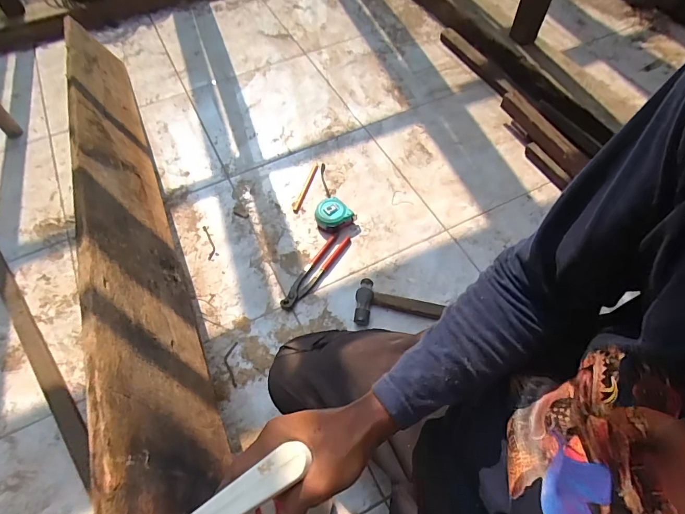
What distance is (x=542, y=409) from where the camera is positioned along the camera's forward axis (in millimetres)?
362

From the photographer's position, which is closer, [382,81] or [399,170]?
[399,170]

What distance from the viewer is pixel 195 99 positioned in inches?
48.92

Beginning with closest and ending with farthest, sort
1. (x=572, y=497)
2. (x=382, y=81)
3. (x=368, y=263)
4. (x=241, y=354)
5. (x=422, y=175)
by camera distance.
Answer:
(x=572, y=497)
(x=241, y=354)
(x=368, y=263)
(x=422, y=175)
(x=382, y=81)

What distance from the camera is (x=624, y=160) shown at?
0.275 metres

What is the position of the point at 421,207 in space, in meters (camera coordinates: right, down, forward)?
(0.192, -0.120, 0.971)

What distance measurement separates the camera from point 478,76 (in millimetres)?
1267

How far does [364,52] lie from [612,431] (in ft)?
4.507

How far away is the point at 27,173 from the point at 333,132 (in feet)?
2.753

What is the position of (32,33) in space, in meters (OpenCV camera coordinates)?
(-1.113, -0.801, 1.434)

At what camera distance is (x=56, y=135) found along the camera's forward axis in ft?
3.794

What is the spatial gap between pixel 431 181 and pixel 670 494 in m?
0.869

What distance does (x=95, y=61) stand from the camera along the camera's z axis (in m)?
1.138

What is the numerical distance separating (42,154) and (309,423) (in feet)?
3.972

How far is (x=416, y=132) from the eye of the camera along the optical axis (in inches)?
43.89

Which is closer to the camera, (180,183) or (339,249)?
(339,249)

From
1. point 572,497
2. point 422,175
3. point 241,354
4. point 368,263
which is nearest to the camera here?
point 572,497

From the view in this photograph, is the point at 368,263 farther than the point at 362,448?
Yes

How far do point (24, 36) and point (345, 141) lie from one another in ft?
4.170

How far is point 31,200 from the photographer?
3.375 ft

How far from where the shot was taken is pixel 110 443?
1.307ft

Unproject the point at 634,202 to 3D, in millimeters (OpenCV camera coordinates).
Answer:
(192, -36, 263)

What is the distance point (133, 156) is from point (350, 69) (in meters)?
0.766
